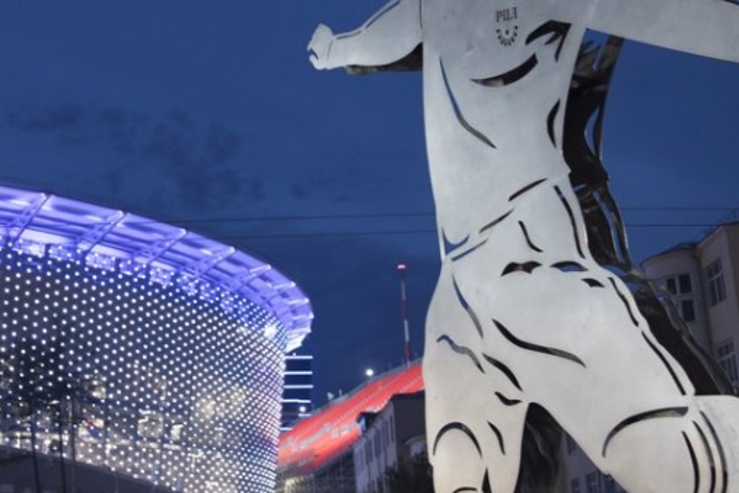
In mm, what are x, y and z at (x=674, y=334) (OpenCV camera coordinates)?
(950, 276, 3779)

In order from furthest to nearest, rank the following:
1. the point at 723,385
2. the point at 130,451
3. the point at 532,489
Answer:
the point at 130,451 > the point at 532,489 > the point at 723,385

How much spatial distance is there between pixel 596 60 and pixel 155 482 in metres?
74.3

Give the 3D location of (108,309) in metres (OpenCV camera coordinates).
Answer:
(-16.99, 4.13, 76.67)

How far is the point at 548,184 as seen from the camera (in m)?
4.23

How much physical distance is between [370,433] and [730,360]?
80.6ft

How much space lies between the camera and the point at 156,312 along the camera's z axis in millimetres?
79133

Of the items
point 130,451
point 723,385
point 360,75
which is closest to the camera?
point 723,385

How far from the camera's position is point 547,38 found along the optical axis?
4.35 meters

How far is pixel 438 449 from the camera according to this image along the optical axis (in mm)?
4577

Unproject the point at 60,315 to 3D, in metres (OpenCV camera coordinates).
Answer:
(-19.57, 4.38, 74.40)

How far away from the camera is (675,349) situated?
3.73m

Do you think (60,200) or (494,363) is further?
(60,200)

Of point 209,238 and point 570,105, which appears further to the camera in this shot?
point 209,238

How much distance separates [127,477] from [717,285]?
41.7 metres

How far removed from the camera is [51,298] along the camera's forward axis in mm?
74311

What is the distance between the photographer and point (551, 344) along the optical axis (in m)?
4.03

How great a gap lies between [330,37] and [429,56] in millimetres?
946

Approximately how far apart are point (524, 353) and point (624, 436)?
1.69 ft

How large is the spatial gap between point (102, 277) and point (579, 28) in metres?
74.6

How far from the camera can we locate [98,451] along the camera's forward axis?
240ft

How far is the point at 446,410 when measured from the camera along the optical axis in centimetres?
453

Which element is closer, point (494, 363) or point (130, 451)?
point (494, 363)
